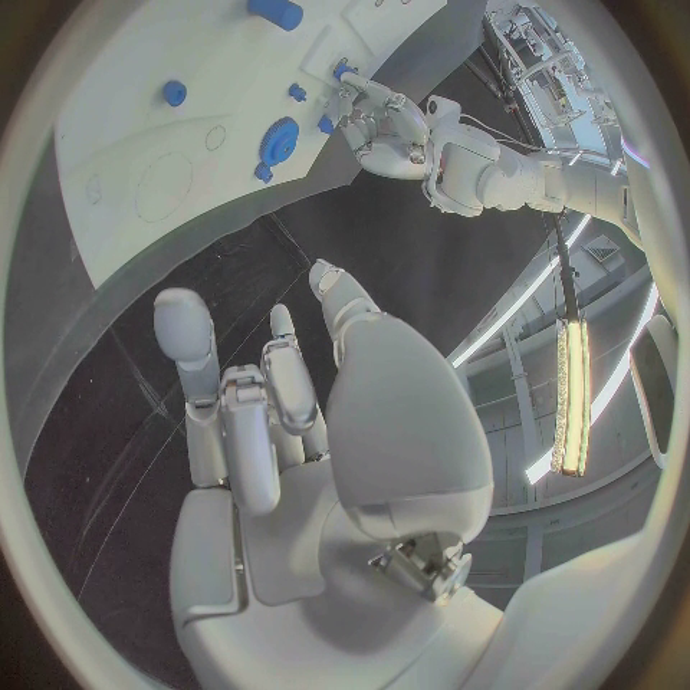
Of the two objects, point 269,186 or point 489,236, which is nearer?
point 269,186

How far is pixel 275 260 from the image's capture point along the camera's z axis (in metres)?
0.894

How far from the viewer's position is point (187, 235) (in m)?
0.192

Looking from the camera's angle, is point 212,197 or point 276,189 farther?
point 276,189

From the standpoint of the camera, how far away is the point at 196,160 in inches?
4.81

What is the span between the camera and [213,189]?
174mm

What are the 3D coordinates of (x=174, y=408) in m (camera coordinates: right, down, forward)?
(-0.560, 0.176, 0.505)

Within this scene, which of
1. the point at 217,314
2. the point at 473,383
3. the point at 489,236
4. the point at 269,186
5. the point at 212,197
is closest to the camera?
the point at 212,197

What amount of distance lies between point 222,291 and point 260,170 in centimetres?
61.2

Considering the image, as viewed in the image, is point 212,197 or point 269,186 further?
point 269,186

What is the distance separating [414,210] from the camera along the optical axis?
891 millimetres

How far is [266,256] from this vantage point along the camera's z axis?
2.840ft

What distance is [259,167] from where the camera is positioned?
0.209 m

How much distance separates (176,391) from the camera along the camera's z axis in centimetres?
51.9

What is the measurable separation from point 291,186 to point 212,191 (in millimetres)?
219

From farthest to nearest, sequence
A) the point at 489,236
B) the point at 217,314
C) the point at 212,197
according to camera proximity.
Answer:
the point at 489,236 → the point at 217,314 → the point at 212,197

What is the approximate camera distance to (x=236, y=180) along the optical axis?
198 millimetres

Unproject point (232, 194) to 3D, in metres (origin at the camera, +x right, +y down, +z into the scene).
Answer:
(-0.148, -0.167, 0.214)

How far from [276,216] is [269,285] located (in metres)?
0.349

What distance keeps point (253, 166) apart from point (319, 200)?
0.826 meters

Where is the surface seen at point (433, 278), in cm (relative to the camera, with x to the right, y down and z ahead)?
(55.2, -31.0, 102.2)

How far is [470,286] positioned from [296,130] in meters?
1.196

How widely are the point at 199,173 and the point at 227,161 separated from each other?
3.8cm
